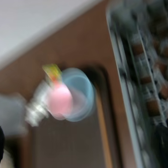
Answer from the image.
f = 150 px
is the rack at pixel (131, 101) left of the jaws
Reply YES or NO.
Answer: NO
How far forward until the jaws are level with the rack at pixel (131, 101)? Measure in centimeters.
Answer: 15.6 centimeters
